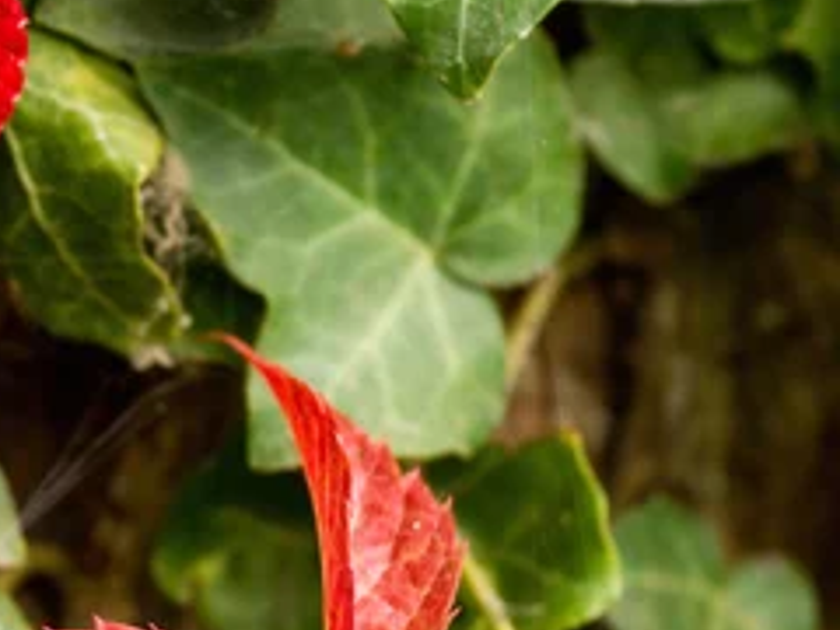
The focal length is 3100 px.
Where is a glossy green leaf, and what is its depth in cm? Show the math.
Pixel: (379, 222)
Edge pixels: (250, 61), (502, 404)
Size in pixels = sqrt((502 - 250)**2 + (404 - 61)**2) = 426 px
Physical size ~ 5.7 cm
Depth = focal length * physical size / size in pixels = 3100 * 5.7 / 426 = 41.5 cm
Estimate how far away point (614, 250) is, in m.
0.467
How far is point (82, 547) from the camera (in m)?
0.425
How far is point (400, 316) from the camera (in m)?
0.418
